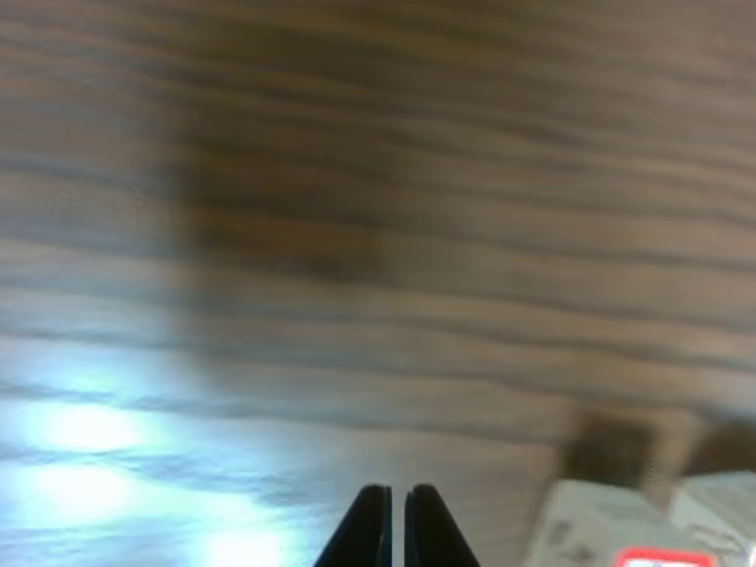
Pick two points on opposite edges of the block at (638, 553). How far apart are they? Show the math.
Real size ~ 4.6 cm
Edges: (527, 553), (704, 553)
Size in pixels = 704 - 527 = 177 px
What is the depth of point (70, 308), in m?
0.12
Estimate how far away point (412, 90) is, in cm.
12.1
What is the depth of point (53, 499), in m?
0.12
